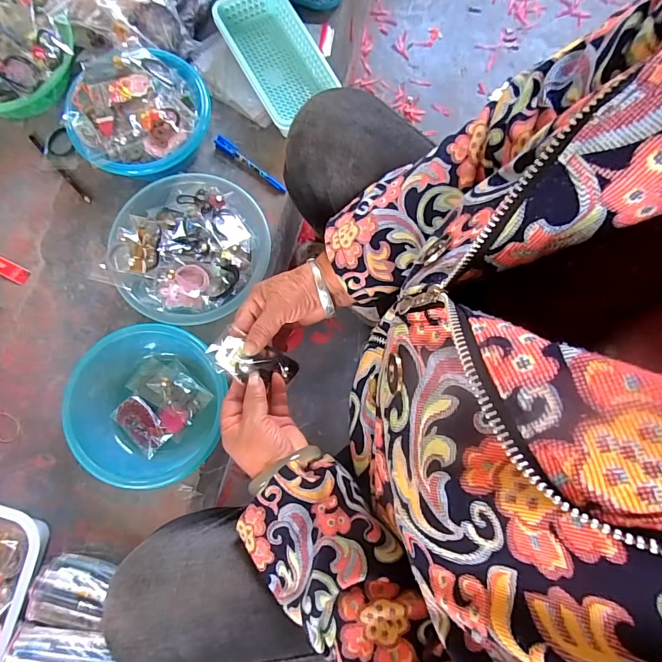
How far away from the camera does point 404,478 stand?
0.748ft

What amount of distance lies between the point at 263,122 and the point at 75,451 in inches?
24.48

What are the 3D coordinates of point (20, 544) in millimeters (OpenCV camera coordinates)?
(-417, 288, 531)

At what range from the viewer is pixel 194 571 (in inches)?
13.59

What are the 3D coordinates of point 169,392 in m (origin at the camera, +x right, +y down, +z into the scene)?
(-0.246, 0.095, 0.620)

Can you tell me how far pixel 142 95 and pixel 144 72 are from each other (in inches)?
1.61

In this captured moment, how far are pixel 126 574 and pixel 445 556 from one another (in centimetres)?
30.0

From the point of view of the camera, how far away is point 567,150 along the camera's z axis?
0.493 ft

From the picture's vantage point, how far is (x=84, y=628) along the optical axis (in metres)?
0.517

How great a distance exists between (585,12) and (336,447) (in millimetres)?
1223

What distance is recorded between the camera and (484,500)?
0.176 metres

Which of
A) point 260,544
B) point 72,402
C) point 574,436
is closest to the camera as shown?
point 574,436

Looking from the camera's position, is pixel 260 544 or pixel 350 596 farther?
pixel 260 544

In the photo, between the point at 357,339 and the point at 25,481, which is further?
the point at 357,339

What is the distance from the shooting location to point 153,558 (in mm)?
360

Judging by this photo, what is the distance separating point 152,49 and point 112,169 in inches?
8.84

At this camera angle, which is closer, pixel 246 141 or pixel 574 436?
pixel 574 436

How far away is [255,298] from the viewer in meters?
0.427

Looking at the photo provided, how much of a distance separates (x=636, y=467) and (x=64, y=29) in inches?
39.13

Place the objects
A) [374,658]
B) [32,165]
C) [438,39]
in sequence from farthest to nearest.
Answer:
[438,39], [32,165], [374,658]

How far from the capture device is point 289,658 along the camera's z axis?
33.8 centimetres

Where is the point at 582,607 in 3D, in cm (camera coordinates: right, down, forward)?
(9.2, 10.2, 14.9)

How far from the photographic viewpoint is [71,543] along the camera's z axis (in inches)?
23.47
